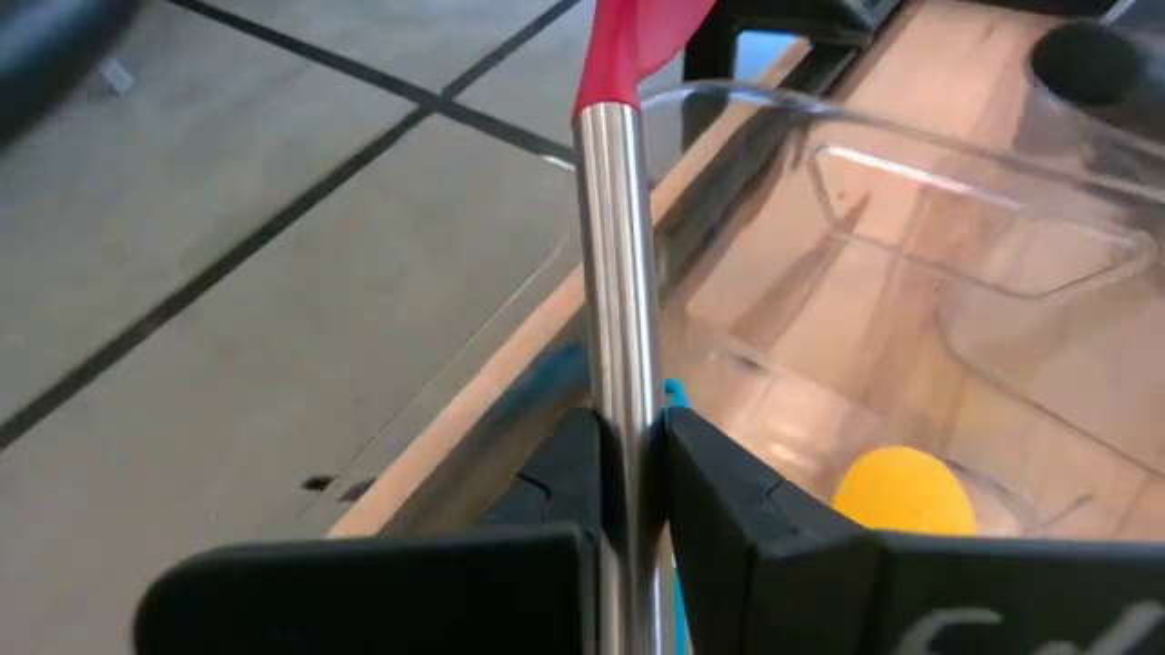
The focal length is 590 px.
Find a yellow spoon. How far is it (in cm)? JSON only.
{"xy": [900, 490], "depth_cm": 18.6}
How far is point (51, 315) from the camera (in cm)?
151.0
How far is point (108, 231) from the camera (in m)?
1.674
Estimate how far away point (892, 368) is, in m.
0.217
